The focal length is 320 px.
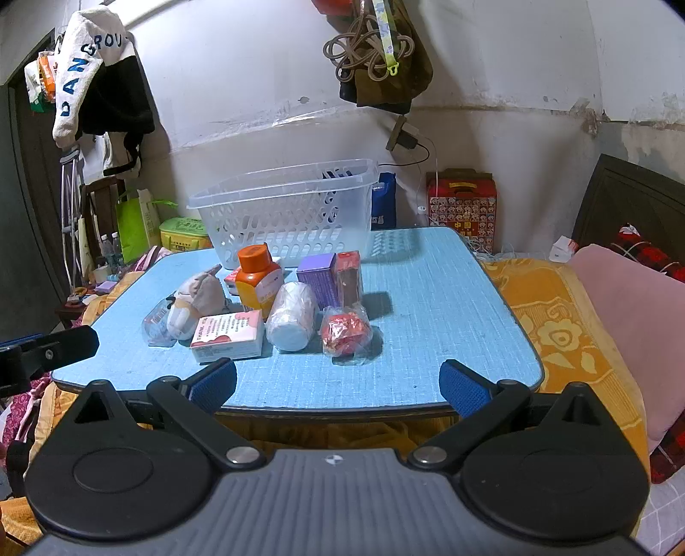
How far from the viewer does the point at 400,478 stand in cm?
5.0

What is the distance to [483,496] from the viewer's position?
0.134 feet

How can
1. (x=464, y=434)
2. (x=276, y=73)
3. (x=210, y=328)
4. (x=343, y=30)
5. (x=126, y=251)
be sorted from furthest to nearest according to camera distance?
(x=126, y=251)
(x=276, y=73)
(x=343, y=30)
(x=210, y=328)
(x=464, y=434)

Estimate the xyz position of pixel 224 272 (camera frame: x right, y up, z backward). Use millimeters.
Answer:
(-184, 23, -488)

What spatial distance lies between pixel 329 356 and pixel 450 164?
3.283ft

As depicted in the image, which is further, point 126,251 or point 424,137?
point 126,251

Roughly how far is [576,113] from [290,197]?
3.898 ft

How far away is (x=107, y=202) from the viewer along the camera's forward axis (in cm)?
124.1

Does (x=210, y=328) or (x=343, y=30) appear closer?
(x=210, y=328)

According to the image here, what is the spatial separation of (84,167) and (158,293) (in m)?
1.482

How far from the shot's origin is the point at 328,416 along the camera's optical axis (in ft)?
0.765

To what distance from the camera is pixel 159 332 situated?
0.318 meters

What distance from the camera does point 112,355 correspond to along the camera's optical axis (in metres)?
0.318

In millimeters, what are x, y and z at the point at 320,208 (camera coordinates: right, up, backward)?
(-24, 100, -399)

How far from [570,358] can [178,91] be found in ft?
5.092

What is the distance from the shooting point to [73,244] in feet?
4.108

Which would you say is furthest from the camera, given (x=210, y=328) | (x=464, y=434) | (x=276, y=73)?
(x=276, y=73)

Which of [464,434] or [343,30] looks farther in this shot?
[343,30]

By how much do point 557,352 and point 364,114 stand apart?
94.8 centimetres

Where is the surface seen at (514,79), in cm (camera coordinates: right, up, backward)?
(62.3, 74.1, -83.3)

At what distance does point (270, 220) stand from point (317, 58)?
871 millimetres

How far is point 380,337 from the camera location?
1.005 ft

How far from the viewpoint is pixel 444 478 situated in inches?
1.93
